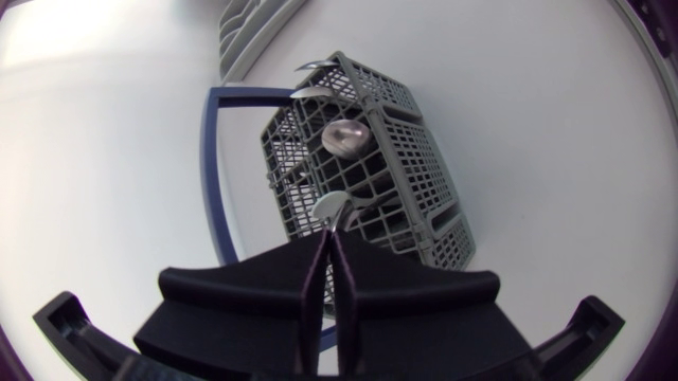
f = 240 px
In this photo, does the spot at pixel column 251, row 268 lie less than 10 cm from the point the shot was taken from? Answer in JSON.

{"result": true}

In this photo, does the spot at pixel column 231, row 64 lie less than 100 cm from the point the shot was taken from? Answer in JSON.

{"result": true}

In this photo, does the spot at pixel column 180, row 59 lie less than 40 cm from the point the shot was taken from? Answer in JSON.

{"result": false}

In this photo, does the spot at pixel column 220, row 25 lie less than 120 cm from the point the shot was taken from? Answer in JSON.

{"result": true}

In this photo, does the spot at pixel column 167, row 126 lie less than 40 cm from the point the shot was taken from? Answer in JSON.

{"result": false}

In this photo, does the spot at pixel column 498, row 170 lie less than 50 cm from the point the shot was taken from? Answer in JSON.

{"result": true}

